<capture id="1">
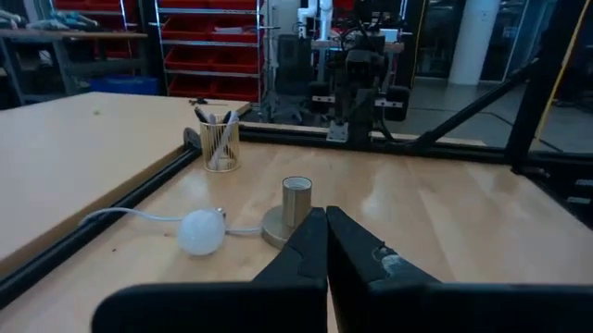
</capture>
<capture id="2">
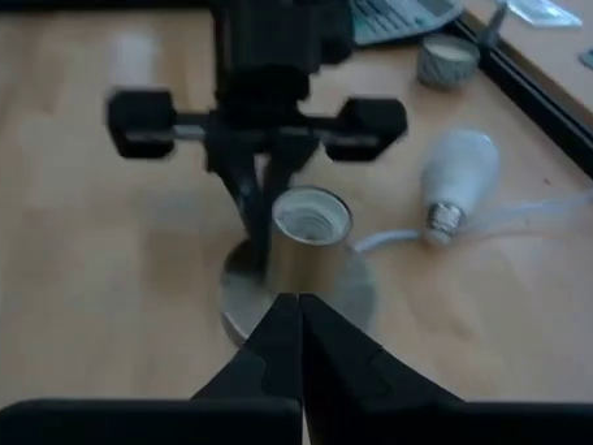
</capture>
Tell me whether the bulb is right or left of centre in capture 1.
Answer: left
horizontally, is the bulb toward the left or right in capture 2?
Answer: right
